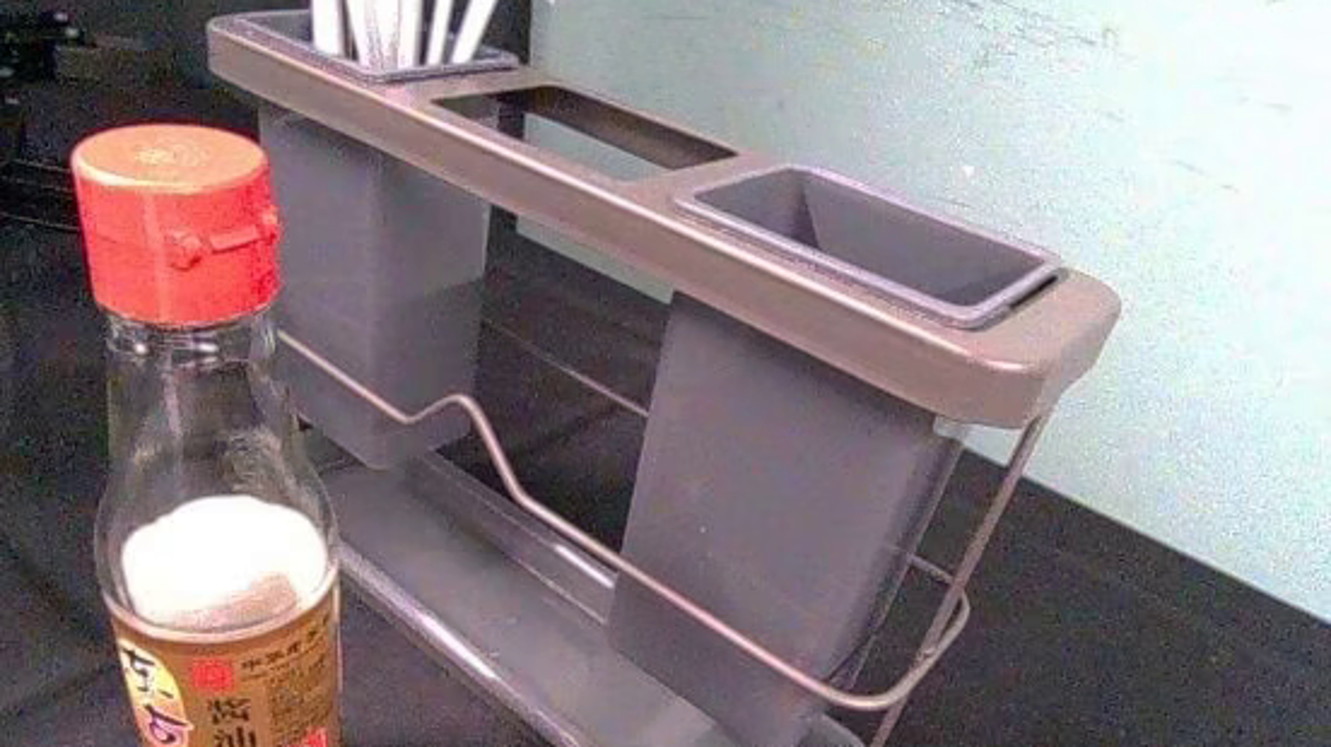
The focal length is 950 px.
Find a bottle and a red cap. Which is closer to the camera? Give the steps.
Bottle: at (213, 538), depth ≈ 17.5 cm
Red cap: at (182, 222), depth ≈ 14.1 cm
Compare the depths: 14.1 < 17.5
Answer: red cap
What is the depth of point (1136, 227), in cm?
62.6
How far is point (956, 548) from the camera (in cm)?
38.9
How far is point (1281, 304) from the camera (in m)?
0.592
